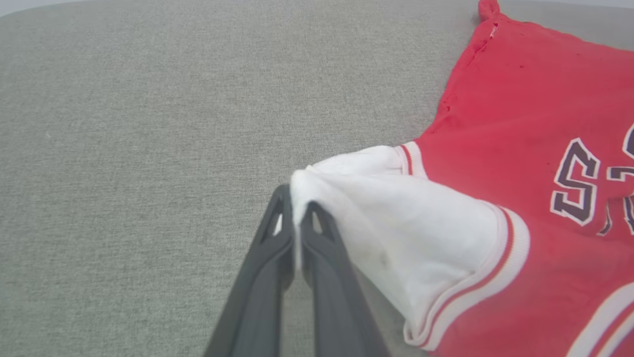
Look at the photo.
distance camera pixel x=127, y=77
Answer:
26.5 centimeters.
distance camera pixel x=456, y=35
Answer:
33.0 centimeters.
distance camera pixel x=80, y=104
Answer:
24.4 centimeters.
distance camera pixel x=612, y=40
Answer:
35.1 centimeters.
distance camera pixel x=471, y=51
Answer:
29.9 centimeters.
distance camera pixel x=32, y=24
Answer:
33.1 centimeters.
